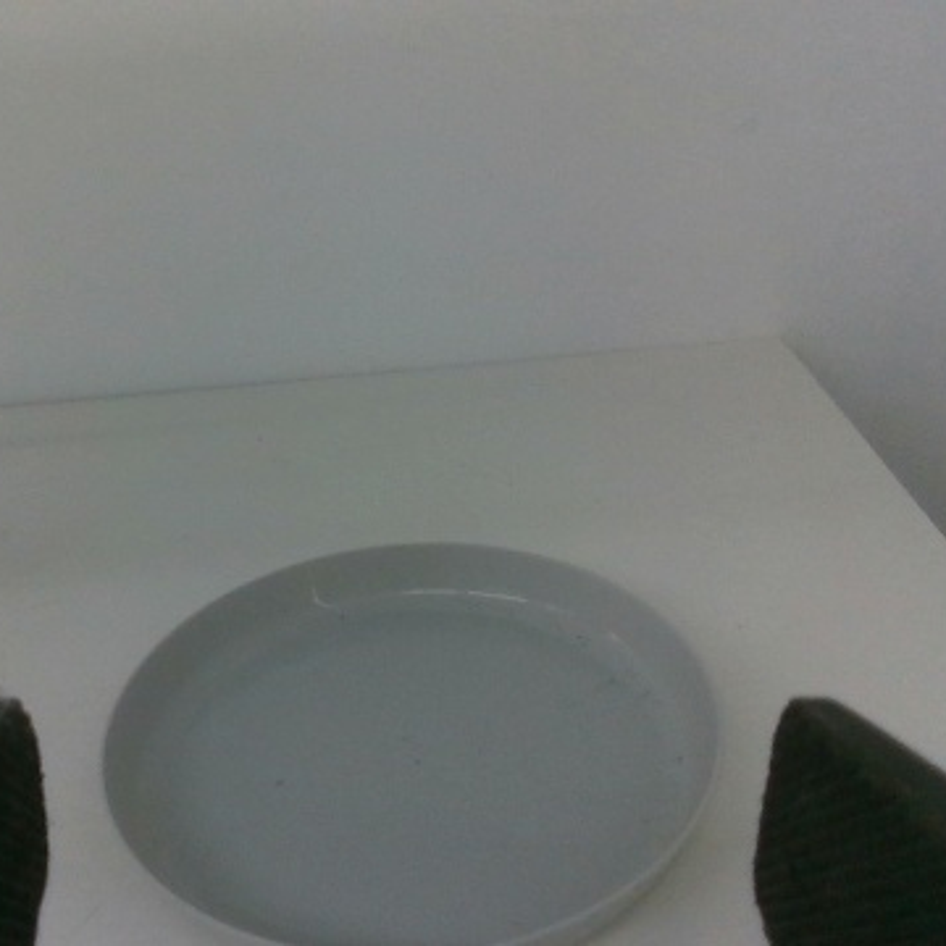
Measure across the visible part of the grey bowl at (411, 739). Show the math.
Actual size: about 18.2 cm
Edges: (106, 744), (716, 744)
Size in pixels = 716 - 106 = 610 px
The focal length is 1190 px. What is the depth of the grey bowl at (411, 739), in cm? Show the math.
Distance = focal length * actual size / size in pixels = 1190 * 18.2 / 610 = 35.5 cm
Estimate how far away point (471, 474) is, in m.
0.533
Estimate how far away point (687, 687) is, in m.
0.371
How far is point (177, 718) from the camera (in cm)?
38.8
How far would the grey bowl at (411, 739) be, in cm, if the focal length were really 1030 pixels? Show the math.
Distance = focal length * actual size / size in pixels = 1030 * 18.2 / 610 = 30.7 cm
